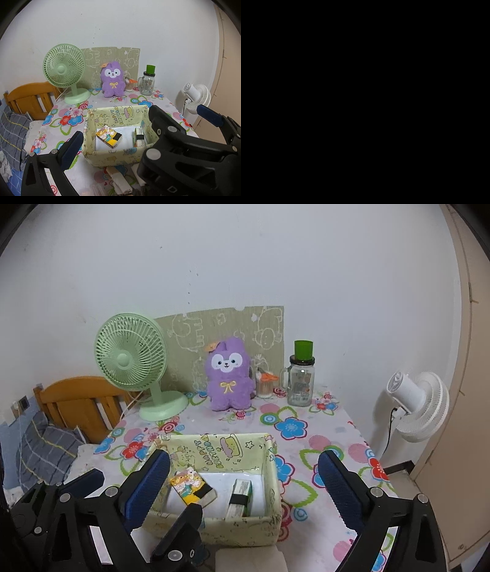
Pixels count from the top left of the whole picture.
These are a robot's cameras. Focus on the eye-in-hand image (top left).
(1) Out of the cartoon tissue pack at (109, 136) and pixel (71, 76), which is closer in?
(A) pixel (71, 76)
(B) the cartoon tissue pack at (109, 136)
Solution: (B)
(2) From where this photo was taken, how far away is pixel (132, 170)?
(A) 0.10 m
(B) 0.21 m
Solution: (B)
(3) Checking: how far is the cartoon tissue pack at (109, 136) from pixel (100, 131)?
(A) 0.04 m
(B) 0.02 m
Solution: (A)
